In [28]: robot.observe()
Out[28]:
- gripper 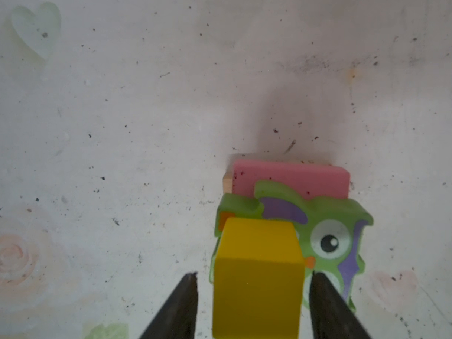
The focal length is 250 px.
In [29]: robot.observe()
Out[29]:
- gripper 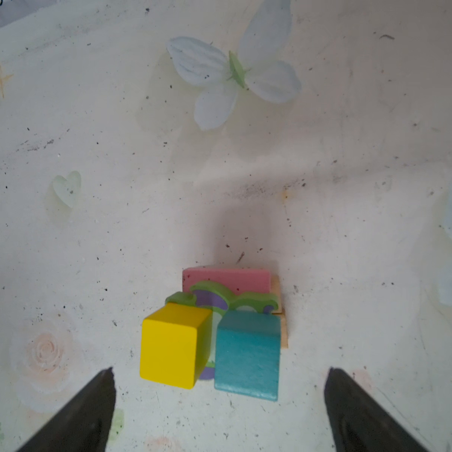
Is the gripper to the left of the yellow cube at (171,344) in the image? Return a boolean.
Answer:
false
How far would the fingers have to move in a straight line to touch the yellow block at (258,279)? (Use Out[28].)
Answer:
I estimate 16 millimeters.
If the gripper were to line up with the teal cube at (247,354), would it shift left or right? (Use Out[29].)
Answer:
Right, I think.
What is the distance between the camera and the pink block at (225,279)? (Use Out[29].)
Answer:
Looks like 169 millimeters.
